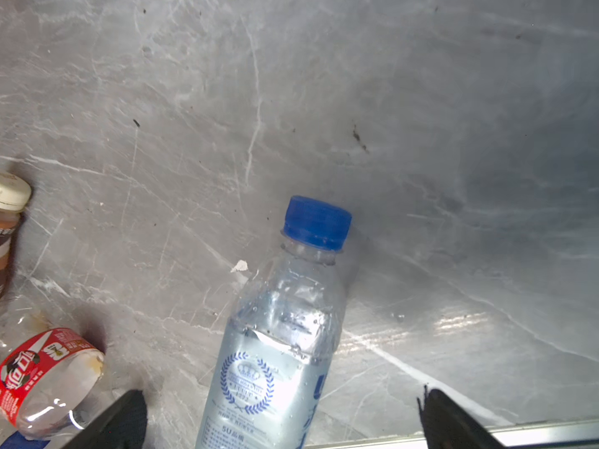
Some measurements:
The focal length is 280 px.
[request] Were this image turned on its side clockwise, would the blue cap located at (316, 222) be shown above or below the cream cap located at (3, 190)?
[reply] below
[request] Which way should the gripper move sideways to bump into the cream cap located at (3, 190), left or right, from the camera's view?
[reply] left
